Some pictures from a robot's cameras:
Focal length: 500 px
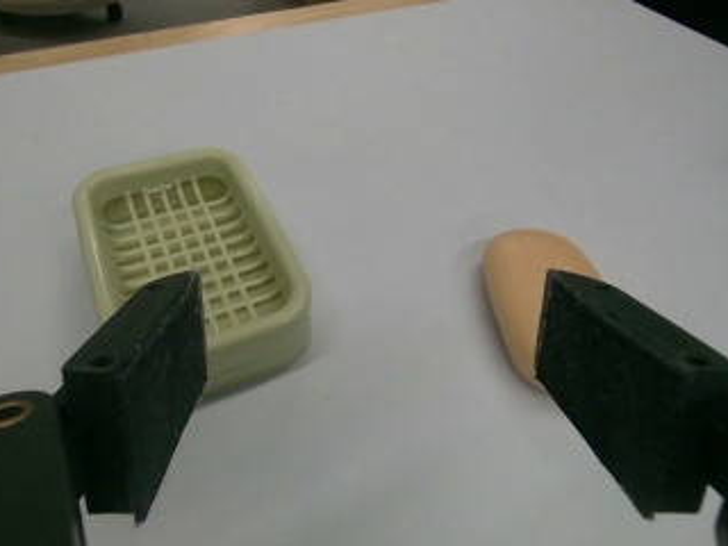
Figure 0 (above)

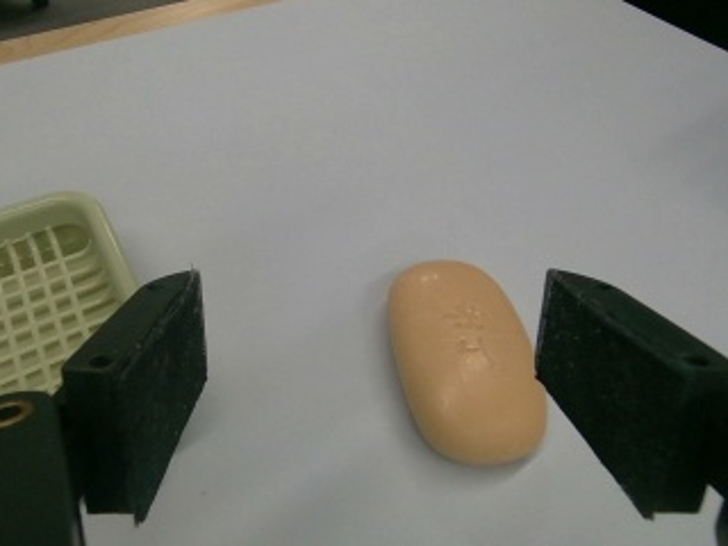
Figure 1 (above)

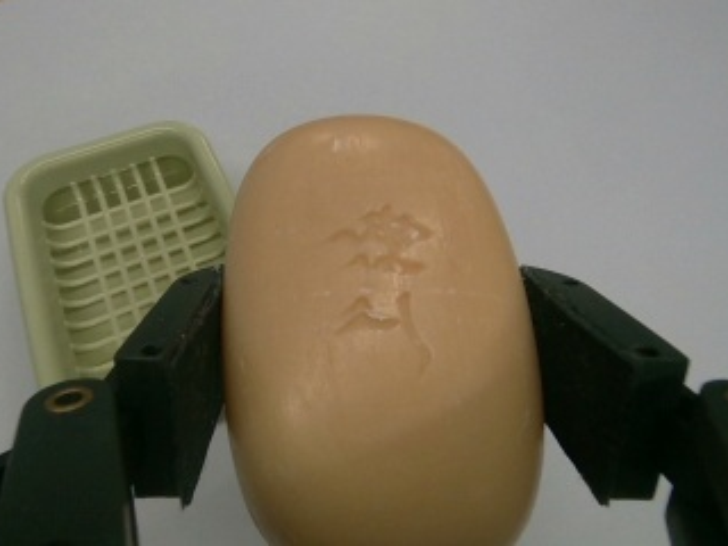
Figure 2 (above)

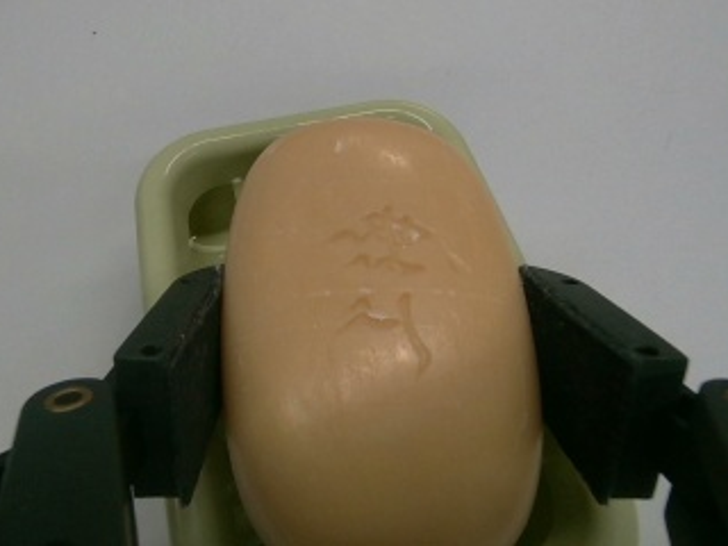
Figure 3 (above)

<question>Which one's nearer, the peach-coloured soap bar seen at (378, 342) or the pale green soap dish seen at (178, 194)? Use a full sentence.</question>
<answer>Weighing the peach-coloured soap bar seen at (378, 342) against the pale green soap dish seen at (178, 194) for camera distance, the nearer is the peach-coloured soap bar.</answer>
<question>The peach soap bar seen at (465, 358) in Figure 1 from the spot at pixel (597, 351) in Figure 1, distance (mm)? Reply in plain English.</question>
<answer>Straight-line distance, the peach soap bar seen at (465, 358) in Figure 1 to the spot at pixel (597, 351) in Figure 1: 111 mm.</answer>
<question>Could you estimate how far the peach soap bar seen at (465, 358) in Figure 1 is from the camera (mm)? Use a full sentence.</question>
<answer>The peach soap bar seen at (465, 358) in Figure 1 appears at a camera distance of 195 mm.</answer>
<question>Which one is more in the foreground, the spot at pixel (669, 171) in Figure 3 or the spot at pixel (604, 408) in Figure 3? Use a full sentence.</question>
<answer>Measured from the camera, the closer of the spot at pixel (669, 171) in Figure 3 and the spot at pixel (604, 408) in Figure 3 is the spot at pixel (604, 408) in Figure 3.</answer>
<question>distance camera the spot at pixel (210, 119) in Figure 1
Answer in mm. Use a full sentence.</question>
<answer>In camera coordinates, the spot at pixel (210, 119) in Figure 1 has a depth of 304 mm.</answer>
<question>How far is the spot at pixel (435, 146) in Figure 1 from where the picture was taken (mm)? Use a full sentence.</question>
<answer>From where the picture was taken, the spot at pixel (435, 146) in Figure 1 is about 315 mm away.</answer>
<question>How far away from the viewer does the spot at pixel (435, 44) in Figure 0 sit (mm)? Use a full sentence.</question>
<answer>The camera sees the spot at pixel (435, 44) in Figure 0 at a depth of 436 mm.</answer>
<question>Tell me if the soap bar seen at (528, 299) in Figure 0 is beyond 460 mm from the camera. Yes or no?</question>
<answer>no</answer>
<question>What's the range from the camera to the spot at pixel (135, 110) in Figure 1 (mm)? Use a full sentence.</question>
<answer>The spot at pixel (135, 110) in Figure 1 sits 300 mm from the camera.</answer>
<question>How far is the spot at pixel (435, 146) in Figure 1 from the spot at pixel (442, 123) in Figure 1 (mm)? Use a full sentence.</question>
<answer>The spot at pixel (442, 123) in Figure 1 lies at a distance from the spot at pixel (435, 146) in Figure 1 of about 25 mm.</answer>
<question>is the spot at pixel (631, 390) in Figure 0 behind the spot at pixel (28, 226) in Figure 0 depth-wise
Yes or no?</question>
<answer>no</answer>
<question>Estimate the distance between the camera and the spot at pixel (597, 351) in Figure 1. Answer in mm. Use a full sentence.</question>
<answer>The distance from the camera to the spot at pixel (597, 351) in Figure 1 is 85 mm.</answer>
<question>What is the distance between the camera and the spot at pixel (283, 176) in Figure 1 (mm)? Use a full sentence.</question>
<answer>Measured from the camera, the spot at pixel (283, 176) in Figure 1 is 282 mm away.</answer>
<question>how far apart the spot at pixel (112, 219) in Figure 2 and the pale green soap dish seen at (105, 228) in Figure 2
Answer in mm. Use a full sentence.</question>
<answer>The straight-line distance between the spot at pixel (112, 219) in Figure 2 and the pale green soap dish seen at (105, 228) in Figure 2 is 5 mm.</answer>
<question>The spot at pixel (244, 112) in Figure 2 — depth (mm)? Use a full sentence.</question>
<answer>The spot at pixel (244, 112) in Figure 2 has a depth from the camera of 259 mm.</answer>
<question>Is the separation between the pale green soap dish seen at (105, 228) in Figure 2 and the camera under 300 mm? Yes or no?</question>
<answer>yes</answer>
